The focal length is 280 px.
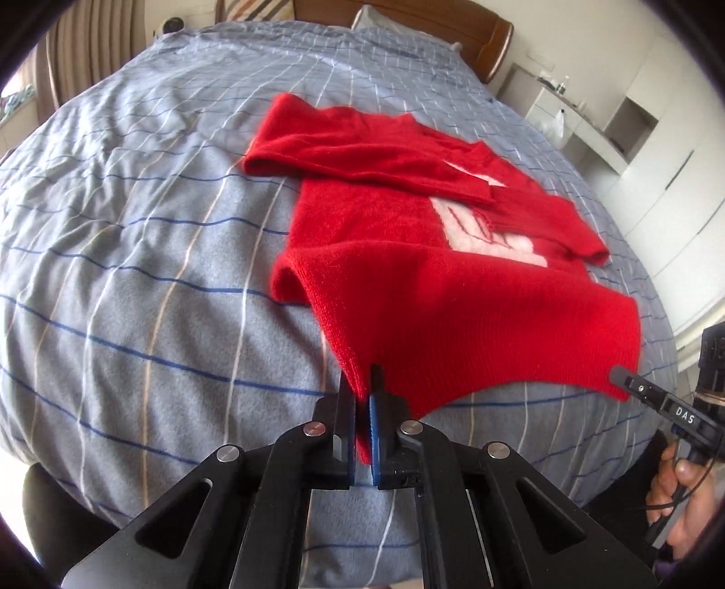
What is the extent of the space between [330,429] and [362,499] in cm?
9.1

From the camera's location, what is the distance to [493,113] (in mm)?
723

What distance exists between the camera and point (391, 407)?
0.090 metres

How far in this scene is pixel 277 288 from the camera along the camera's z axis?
0.501ft

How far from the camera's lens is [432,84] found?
2.376 feet

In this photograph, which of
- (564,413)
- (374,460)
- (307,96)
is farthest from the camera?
(307,96)

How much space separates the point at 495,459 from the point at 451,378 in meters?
0.095

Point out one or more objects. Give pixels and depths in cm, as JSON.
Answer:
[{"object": "bed", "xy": [135, 272], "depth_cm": 13.4}, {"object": "sweater", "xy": [435, 290], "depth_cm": 15.8}]

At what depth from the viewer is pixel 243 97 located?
29.7 cm

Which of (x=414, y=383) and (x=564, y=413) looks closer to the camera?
(x=414, y=383)

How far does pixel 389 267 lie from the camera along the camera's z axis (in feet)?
0.479

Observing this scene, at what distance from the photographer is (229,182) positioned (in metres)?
0.196

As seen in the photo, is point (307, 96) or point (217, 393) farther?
point (307, 96)

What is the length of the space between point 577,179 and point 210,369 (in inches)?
34.42

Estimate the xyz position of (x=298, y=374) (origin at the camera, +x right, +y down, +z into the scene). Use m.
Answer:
(-0.032, 0.039, 0.144)

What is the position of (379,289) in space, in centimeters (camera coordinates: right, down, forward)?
(1.0, -0.6, 14.1)

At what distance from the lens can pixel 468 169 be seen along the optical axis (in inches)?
12.92

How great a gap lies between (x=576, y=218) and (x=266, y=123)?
0.441m
